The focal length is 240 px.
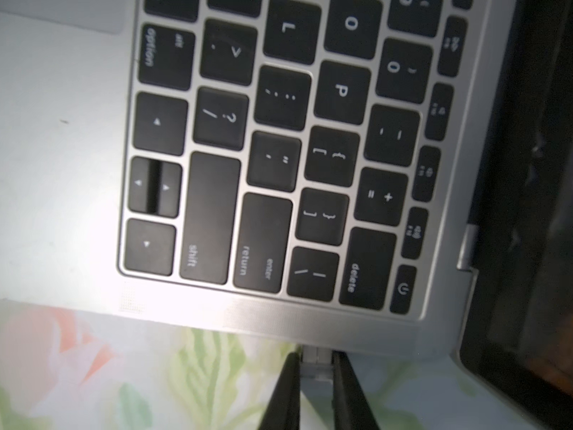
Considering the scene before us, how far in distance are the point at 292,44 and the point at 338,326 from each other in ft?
0.29

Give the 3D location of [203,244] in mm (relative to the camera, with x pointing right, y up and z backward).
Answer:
(-27, -9, -83)

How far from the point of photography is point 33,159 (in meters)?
0.08

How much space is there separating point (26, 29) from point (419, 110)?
0.12m

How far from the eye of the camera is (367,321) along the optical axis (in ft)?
0.28

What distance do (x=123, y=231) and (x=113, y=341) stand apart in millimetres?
45

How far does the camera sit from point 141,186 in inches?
3.22

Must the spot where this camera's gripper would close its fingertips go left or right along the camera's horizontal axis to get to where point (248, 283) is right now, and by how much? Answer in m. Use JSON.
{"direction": "left", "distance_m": 0.023}

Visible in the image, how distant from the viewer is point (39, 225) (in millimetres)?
86

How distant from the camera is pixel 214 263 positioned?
0.276ft

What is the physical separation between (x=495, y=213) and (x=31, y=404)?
0.612ft

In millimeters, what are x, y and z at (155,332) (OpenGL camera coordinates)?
(-50, -42, -97)

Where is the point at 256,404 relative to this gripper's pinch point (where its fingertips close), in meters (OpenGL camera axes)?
(-0.022, -0.018, -0.004)

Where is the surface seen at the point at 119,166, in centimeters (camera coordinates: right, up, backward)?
(-5.2, 1.4, -8.2)

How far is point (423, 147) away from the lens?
0.08 metres

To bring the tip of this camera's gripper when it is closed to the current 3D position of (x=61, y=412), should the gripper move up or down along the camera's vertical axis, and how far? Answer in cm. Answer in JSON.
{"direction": "down", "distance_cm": 1.9}

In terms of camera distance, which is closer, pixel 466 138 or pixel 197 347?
pixel 466 138

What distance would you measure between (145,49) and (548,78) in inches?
4.90

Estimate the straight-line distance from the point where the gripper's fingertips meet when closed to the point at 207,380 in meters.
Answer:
0.04

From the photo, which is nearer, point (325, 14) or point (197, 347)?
point (325, 14)

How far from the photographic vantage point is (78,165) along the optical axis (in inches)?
3.28

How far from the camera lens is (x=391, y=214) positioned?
80 millimetres

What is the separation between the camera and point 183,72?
78 millimetres

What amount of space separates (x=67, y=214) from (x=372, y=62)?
10.7 cm
